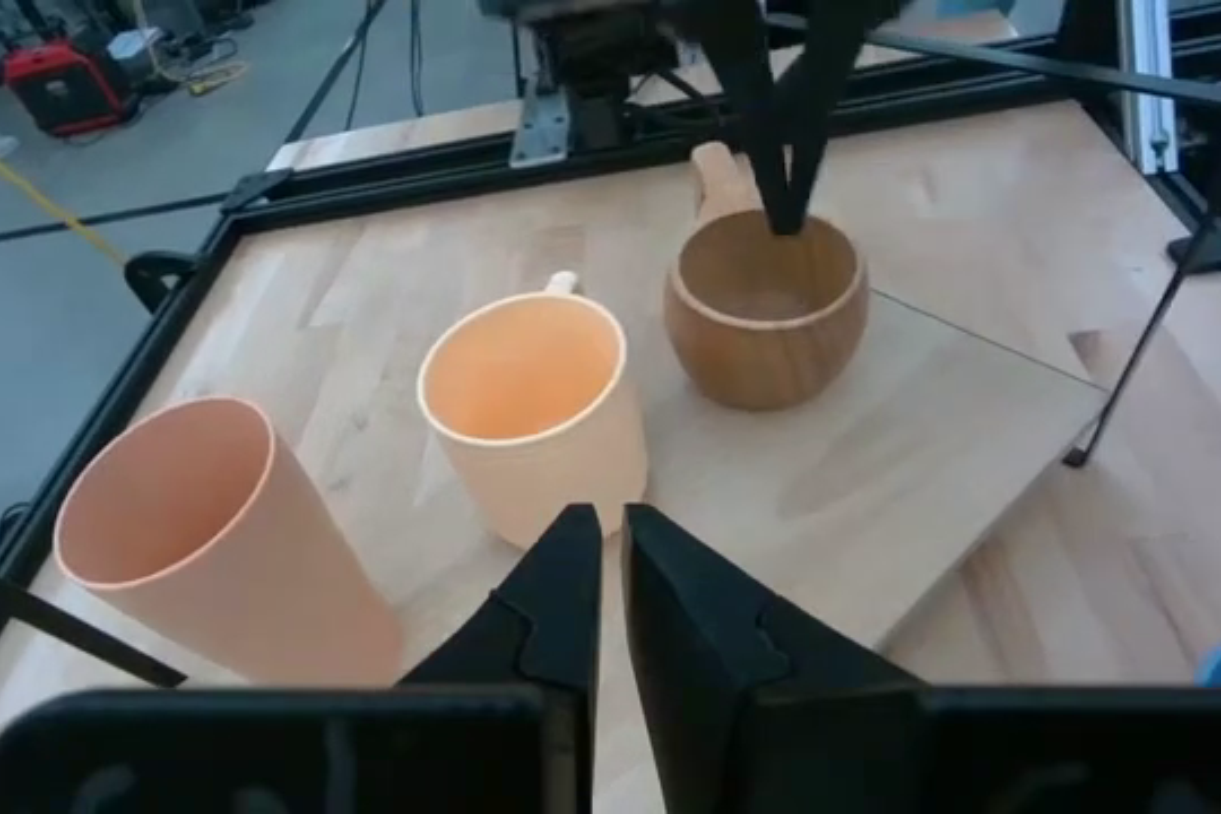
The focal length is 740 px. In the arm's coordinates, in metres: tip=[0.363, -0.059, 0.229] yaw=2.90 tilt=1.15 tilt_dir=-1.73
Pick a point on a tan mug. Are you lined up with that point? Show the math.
Tan mug: at (769, 306)
Where the gripper would land if lowered vertically: below the picture
Offset right in the picture ≈ 0.078 m
Offset up in the picture ≈ 0.244 m
Picture right, in the arm's axes = (cos(yaw), sin(yaw)) = (cos(2.90), sin(2.90)) = (-0.971, 0.239)
Picture up, in the arm's axes = (-sin(yaw), cos(yaw)) = (-0.239, -0.971)
Move = offset right × picture right + offset up × picture up = 0.078 × (-0.971, 0.239) + 0.244 × (-0.239, -0.971) = (-0.134, -0.218) m
Target = tip + move = (0.363, -0.059) + (-0.134, -0.218) = (0.229, -0.277) m
Length of the move = √((-0.134)² + (-0.218)²) = 0.256 m
Lined up (within 0.02 m)? 0.256 ≥ 0.02, so no
